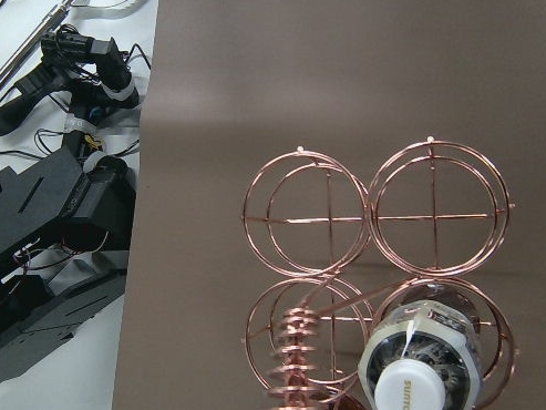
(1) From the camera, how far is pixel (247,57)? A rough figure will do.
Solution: 0.56 metres.
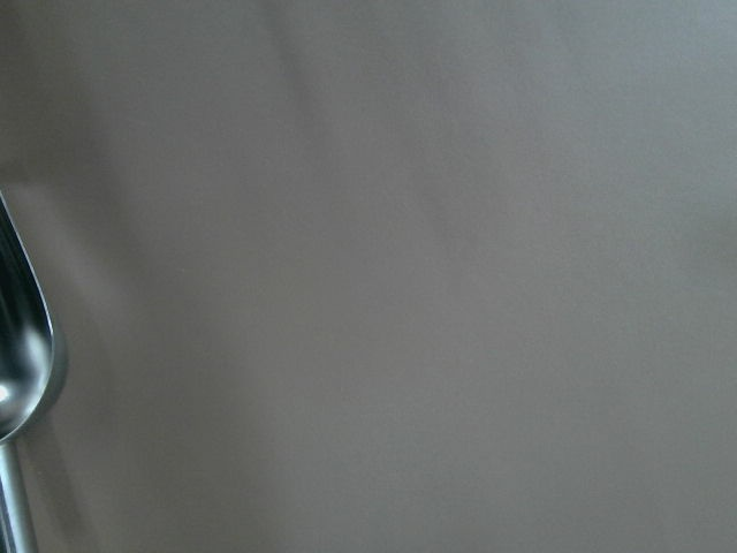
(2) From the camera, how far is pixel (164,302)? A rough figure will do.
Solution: 0.30 metres.
